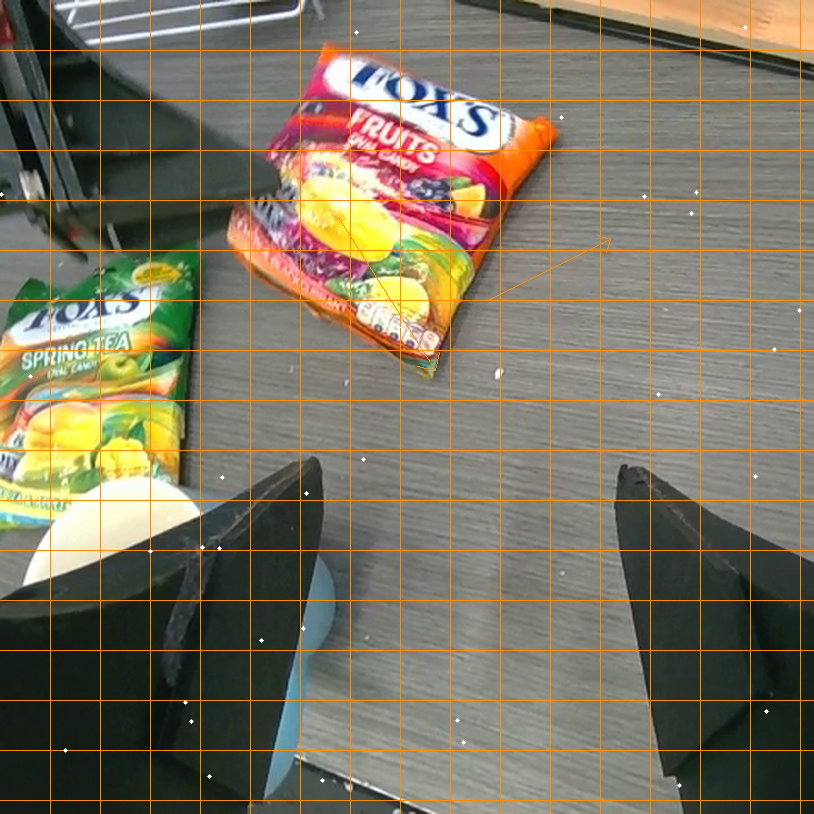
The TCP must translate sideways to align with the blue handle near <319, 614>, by 7 cm to the left.
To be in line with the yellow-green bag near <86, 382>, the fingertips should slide 21 cm to the left.
